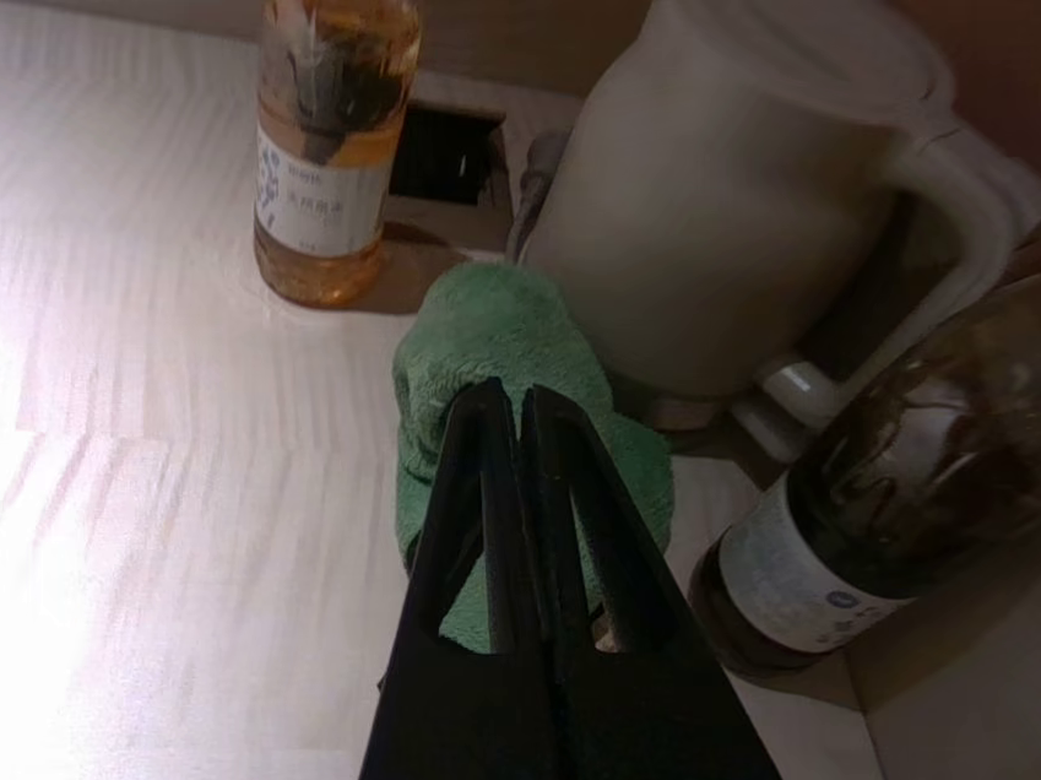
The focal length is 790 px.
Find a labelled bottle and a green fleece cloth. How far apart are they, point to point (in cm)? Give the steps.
Labelled bottle: at (340, 44), depth ≈ 30.1 cm
Green fleece cloth: at (492, 329), depth ≈ 31.4 cm
Difference in the image plane ≈ 12.3 cm
Depth difference = 31.4 − 30.1 = 1.3 cm
Straight-line distance = √(difference in the image plane² + depth difference²) = √(12.3² + 1.3²) = 12.4 cm
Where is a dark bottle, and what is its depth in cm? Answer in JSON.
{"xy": [982, 433], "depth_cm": 21.8}
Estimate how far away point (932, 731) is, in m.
0.307
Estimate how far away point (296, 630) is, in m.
0.317
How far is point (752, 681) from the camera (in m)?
0.345
